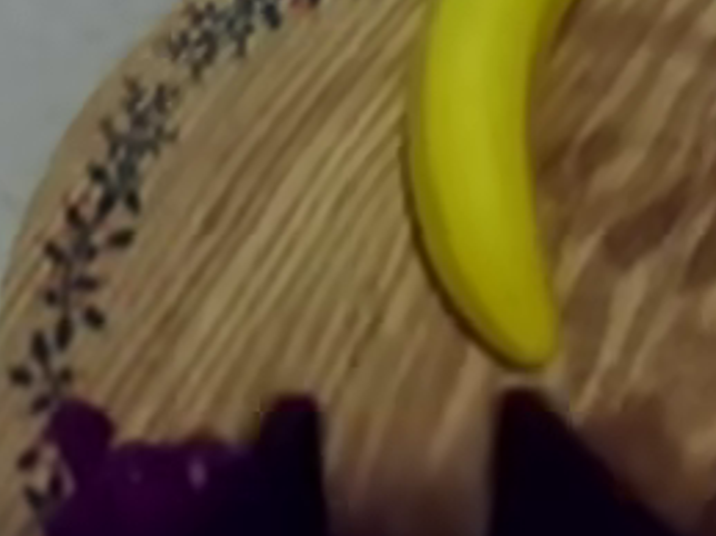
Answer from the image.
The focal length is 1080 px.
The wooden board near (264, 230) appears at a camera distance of 30.7 cm.
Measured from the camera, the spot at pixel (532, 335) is 26.1 cm away.
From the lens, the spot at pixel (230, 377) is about 29.4 cm away.
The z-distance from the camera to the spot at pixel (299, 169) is 30.9 cm.
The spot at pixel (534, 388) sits 27.6 cm from the camera.
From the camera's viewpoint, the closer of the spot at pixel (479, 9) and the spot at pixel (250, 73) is the spot at pixel (479, 9).
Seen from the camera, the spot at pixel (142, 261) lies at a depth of 30.6 cm.
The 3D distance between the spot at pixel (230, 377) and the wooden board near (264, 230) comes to 4.3 cm.
